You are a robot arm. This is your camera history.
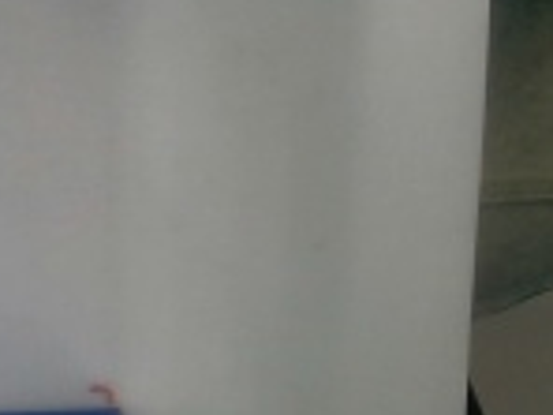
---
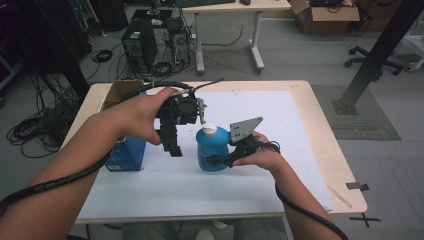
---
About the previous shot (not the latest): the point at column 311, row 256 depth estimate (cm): 31.8
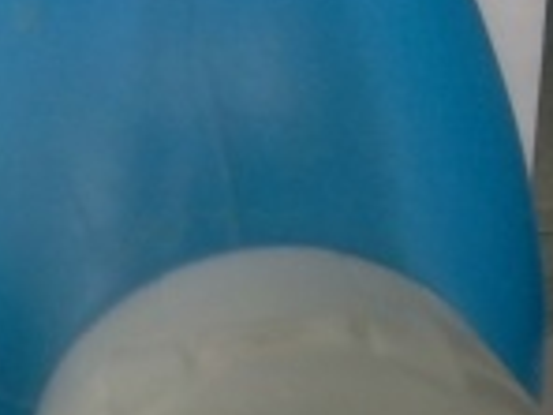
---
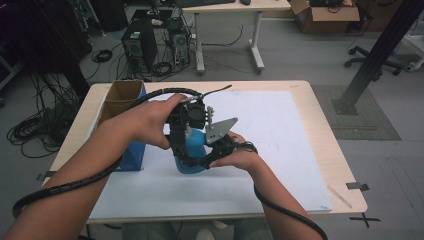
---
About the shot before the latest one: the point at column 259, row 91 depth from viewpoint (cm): 8.1
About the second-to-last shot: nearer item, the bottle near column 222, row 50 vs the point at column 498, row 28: bottle near column 222, row 50
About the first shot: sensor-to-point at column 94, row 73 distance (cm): 27.9
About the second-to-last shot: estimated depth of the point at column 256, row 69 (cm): 7.8
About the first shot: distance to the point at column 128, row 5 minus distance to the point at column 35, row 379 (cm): -4.2
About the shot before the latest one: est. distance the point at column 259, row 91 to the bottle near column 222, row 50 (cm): 1.1
